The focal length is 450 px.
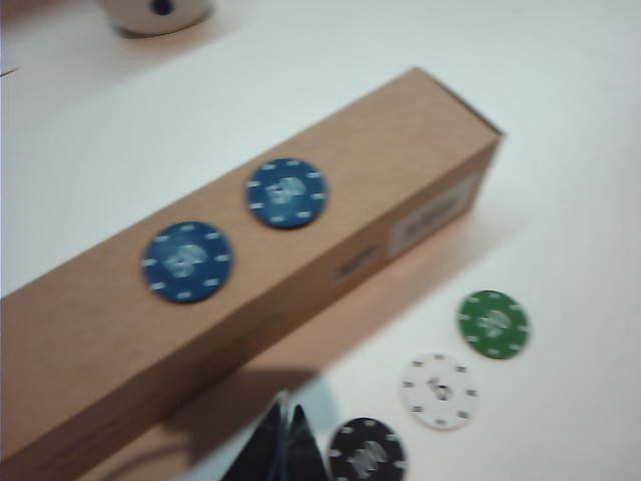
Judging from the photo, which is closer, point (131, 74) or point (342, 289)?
point (342, 289)

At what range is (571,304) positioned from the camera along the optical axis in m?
0.261

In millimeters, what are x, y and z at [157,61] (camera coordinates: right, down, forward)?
(-131, -138, 350)

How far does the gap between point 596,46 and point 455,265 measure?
0.227 meters

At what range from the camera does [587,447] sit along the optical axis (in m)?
0.227

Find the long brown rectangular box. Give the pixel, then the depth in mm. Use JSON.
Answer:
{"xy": [392, 131], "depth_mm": 233}

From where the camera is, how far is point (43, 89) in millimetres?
337

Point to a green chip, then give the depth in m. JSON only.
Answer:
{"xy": [493, 322], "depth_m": 0.255}

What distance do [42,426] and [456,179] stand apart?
0.210 metres

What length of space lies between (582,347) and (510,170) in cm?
11.9

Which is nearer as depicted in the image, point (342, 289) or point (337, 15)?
point (342, 289)

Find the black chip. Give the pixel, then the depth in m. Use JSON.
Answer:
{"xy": [369, 448], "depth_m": 0.227}

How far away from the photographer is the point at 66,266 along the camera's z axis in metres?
0.201

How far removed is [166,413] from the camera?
0.230 m

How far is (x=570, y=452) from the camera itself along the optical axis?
22.6cm

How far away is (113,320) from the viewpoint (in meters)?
0.189

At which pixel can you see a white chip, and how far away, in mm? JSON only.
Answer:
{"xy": [438, 389], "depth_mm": 239}

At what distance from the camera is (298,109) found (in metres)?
0.327

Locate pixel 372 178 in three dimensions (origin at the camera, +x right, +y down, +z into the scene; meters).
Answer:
(0.021, -0.030, 0.220)

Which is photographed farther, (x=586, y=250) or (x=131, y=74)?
(x=131, y=74)

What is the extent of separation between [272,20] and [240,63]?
0.174 feet
